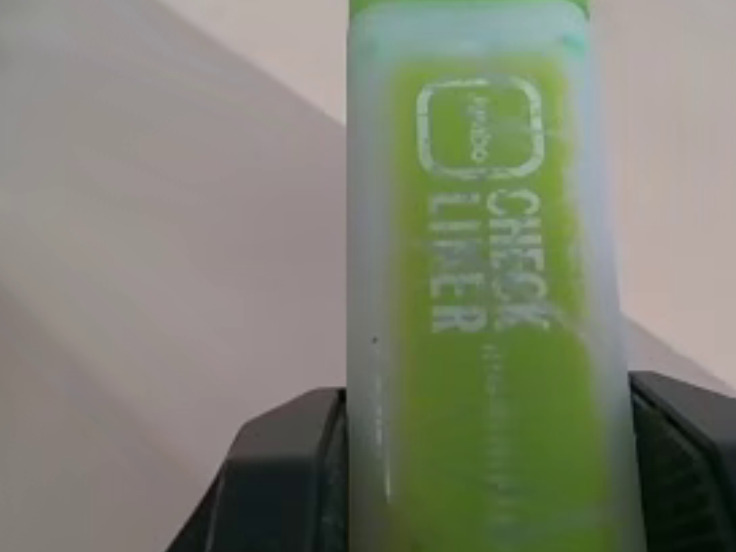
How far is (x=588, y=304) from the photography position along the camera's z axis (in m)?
0.088

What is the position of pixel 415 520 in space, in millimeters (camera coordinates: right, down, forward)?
(4, 19, 82)

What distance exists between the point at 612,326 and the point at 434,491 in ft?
0.066

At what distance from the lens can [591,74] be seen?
3.89 inches

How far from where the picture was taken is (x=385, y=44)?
9.9cm

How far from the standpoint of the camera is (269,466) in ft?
0.248

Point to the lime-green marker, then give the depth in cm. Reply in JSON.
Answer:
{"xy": [493, 385], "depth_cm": 8.5}

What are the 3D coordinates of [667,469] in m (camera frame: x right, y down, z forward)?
(0.022, 0.014, 0.077)

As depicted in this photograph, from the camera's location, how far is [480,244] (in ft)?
0.297

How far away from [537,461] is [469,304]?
1.4 cm

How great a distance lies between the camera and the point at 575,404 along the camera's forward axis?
84 millimetres

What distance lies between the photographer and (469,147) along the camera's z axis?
0.309 ft

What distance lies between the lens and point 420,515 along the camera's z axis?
0.269 feet

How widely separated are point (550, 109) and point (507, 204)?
0.010 metres
